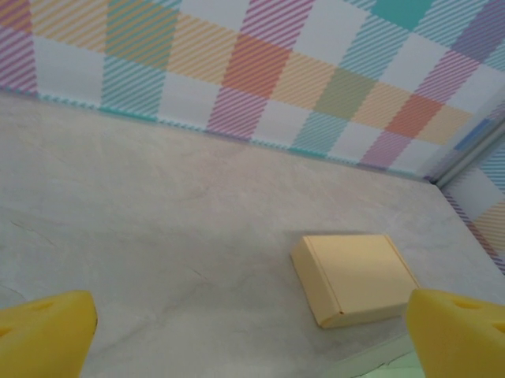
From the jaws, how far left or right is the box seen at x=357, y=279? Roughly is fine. Best guess: 13 cm to the right.
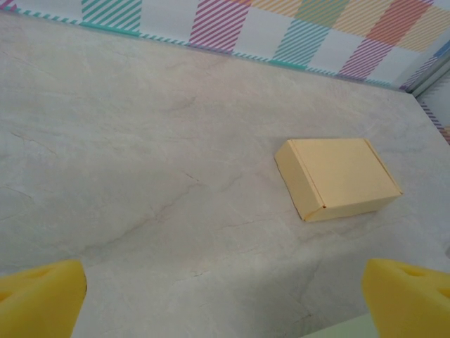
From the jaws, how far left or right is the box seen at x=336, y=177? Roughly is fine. Best guess: 15 cm to the right.
